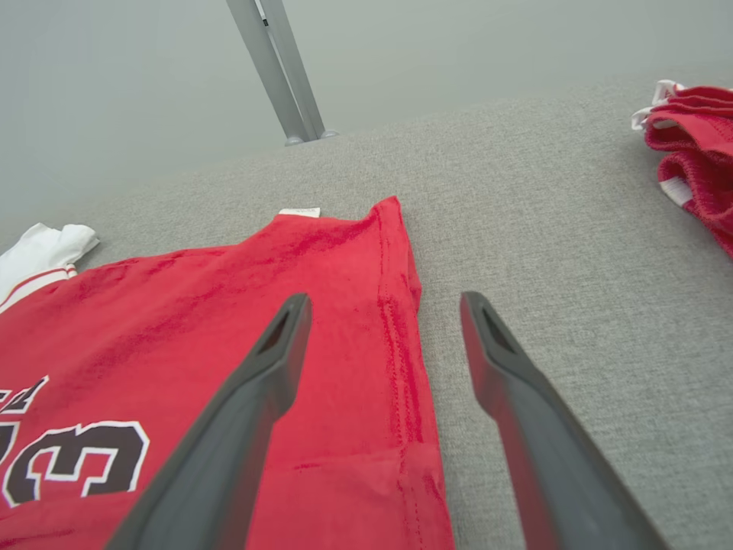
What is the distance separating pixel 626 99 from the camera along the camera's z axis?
0.986 ft

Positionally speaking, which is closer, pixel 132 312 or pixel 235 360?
pixel 235 360

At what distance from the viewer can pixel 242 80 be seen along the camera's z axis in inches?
24.32

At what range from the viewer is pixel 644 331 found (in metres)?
0.167

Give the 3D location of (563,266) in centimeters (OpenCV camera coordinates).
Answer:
(10.5, -0.5, 19.8)

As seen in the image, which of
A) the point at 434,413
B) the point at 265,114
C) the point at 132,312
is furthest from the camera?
the point at 265,114

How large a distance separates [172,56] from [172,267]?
50.5cm

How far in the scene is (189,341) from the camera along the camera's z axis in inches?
8.65

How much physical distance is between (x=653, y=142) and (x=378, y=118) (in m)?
0.494

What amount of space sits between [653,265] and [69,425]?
0.321m

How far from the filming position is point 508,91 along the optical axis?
0.612 meters

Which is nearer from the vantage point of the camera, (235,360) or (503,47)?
(235,360)

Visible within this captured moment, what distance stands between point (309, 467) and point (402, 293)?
9.0cm

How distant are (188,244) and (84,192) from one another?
680 millimetres

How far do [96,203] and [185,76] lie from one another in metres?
0.323

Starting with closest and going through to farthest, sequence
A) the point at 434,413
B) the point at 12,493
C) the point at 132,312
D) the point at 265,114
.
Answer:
the point at 434,413 → the point at 12,493 → the point at 132,312 → the point at 265,114

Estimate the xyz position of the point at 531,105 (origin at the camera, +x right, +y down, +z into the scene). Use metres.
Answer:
(0.148, -0.152, 0.330)

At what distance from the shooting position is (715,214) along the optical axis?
0.173m

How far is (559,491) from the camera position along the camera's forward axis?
0.057 metres

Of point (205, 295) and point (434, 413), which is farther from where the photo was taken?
point (205, 295)

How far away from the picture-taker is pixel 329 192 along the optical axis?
295mm

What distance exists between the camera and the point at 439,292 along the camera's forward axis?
20.5 centimetres

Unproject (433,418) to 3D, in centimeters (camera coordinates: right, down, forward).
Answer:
(2.8, 6.0, 15.7)
